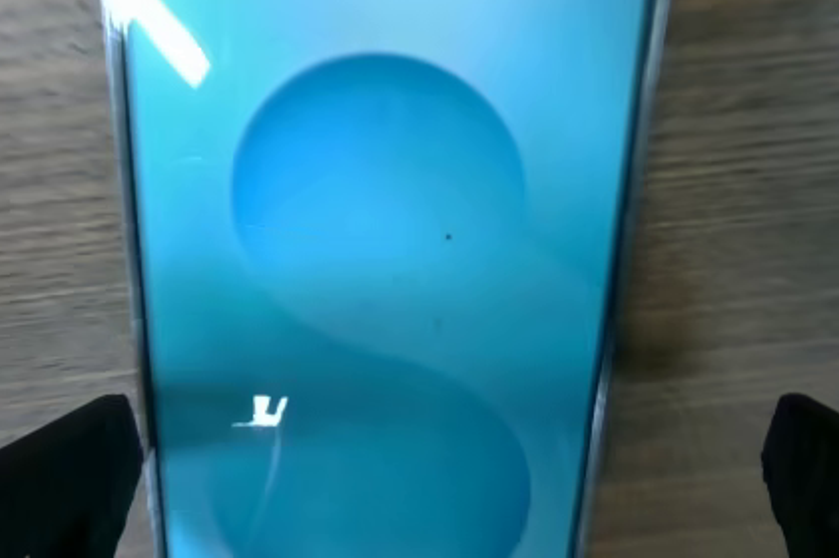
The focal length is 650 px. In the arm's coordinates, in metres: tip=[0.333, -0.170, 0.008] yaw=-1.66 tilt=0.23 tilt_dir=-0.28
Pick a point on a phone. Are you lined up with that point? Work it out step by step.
Phone: pixel (383, 2)
Going straight down, the gripper lands at: (450, 404)
Gap right in the image ~ -0.009 m
Gap up in the image ~ 0.060 m
Image right, in the arm's axes = (cos(yaw), sin(yaw)) = (cos(-1.66), sin(-1.66)) = (-0.089, -0.996)
Image up, in the arm's axes = (-sin(yaw), cos(yaw)) = (0.996, -0.089)
Move = gap right * image right + gap up * image up = -0.009 * (-0.089, -0.996) + 0.060 * (0.996, -0.089) = (0.061, 0.004) m
Target = tip + move = (0.333, -0.170) + (0.061, 0.004) = (0.394, -0.166) m
Distance to move = sqrt(0.061**2 + 0.004**2) = 0.061 m
Lined up (within 0.02 m)? 0.061 >= 0.02, so no
